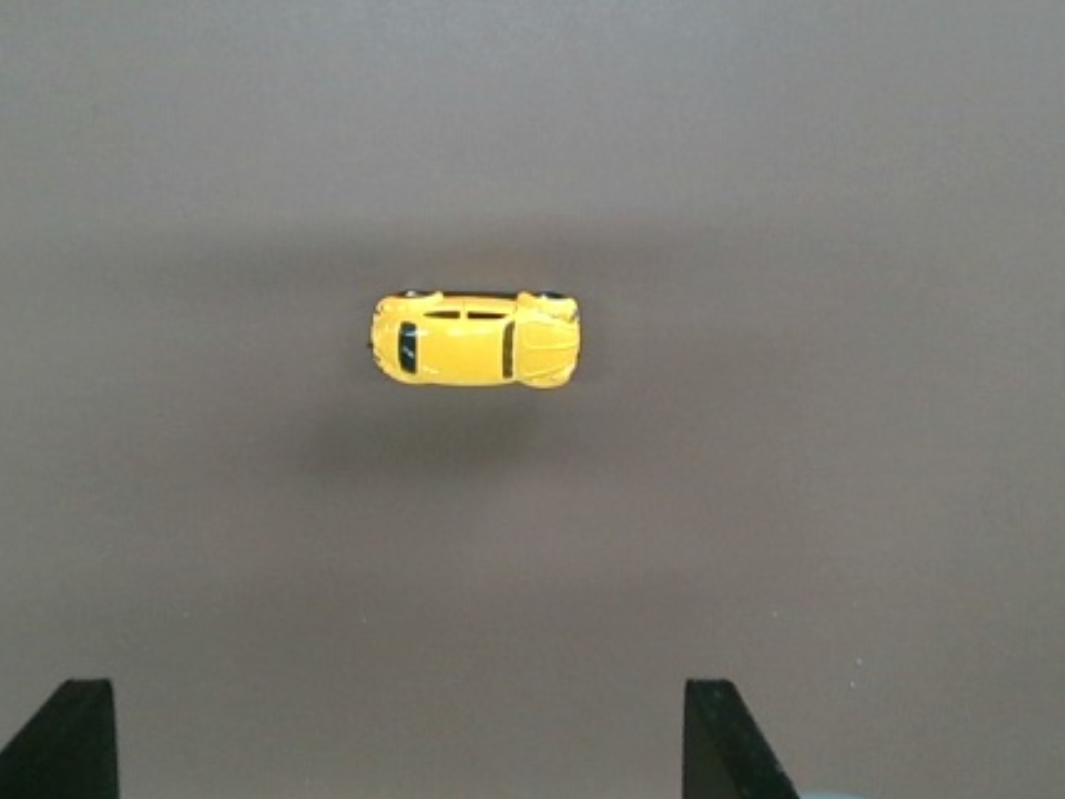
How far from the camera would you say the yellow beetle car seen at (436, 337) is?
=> 471 mm
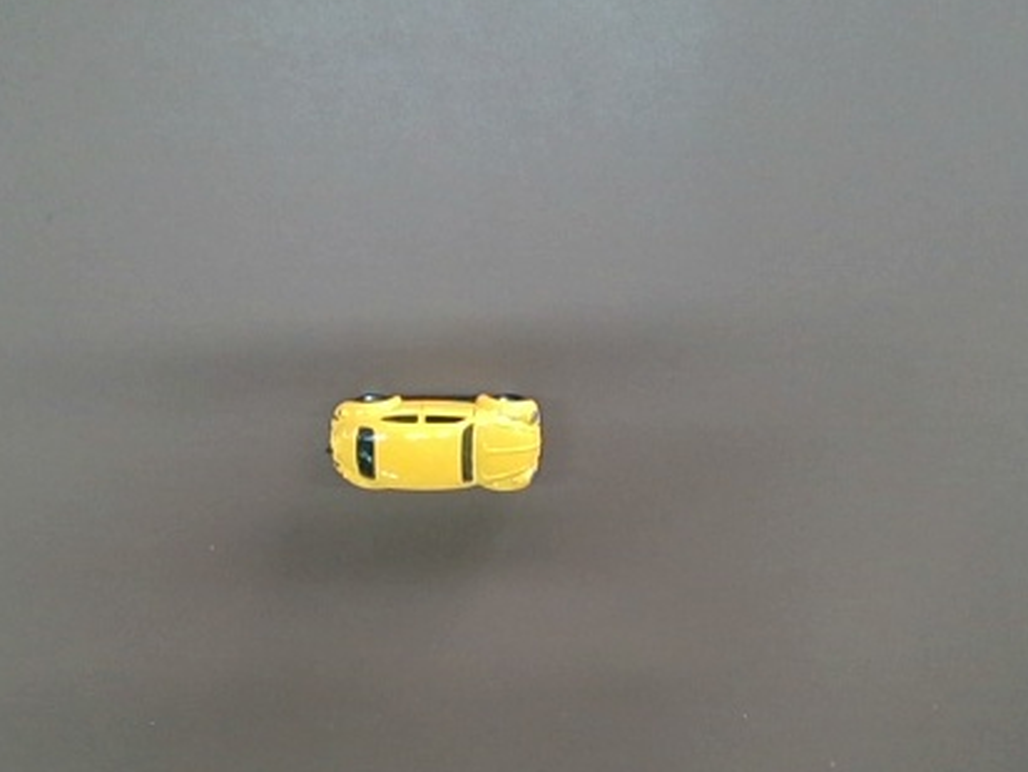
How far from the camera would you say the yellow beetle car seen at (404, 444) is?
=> 465 mm
